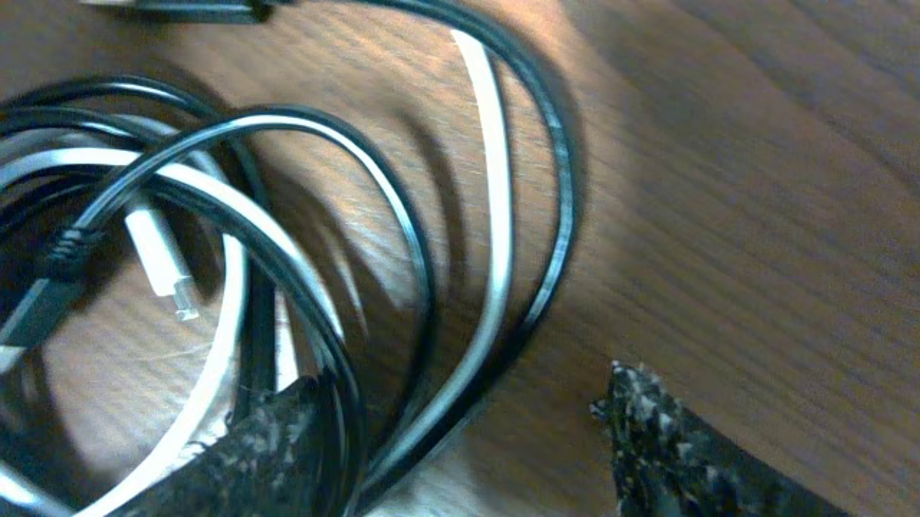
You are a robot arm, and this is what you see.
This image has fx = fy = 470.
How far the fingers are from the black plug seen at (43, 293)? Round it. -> roughly 9 centimeters
